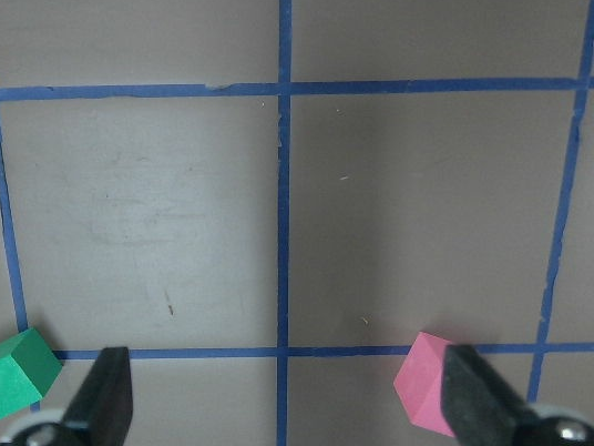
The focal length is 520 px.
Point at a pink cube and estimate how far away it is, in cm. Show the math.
Location: (418, 382)
Edges: (421, 332), (424, 427)
Size in the image = sqrt((424 - 421)^2 + (427 - 332)^2) = 95 px
Real size: about 8.3 cm
Distance = focal length * real size / size in the image = 520 * 8.3 / 95 = 45.4 cm
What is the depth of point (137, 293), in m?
0.465
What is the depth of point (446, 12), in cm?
39.9
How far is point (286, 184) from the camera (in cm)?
43.7
